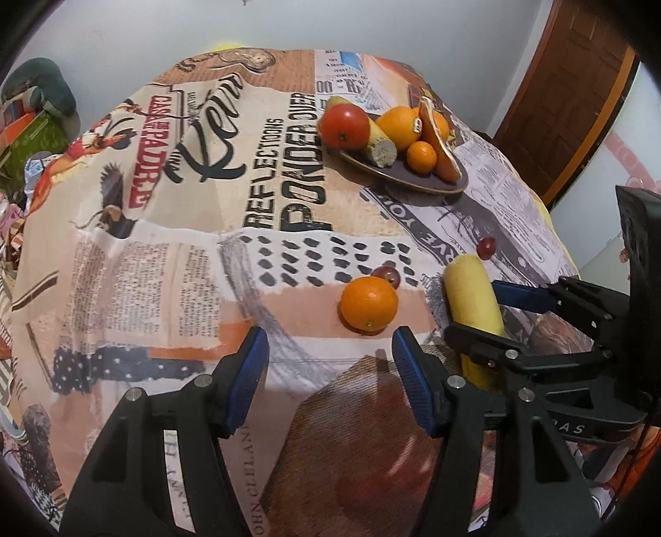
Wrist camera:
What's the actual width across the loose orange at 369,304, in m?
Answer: 0.034
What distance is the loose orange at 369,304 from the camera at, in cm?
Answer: 13.7
